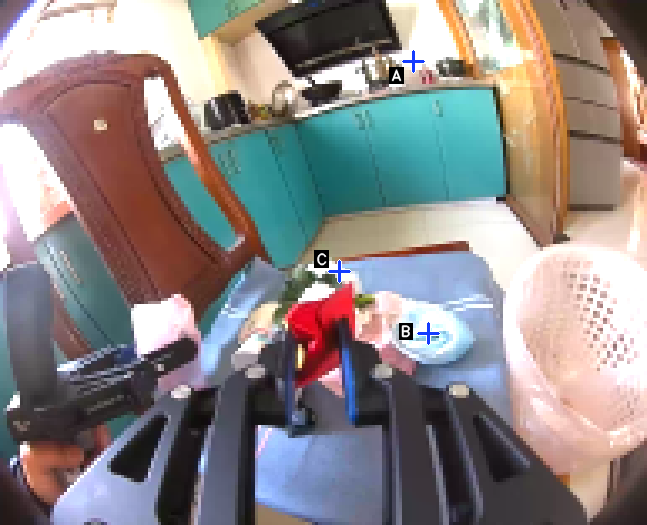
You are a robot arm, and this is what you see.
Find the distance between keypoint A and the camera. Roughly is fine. 1277 millimeters
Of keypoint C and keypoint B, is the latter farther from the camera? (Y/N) N
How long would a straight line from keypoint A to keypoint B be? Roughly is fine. 1949 millimeters
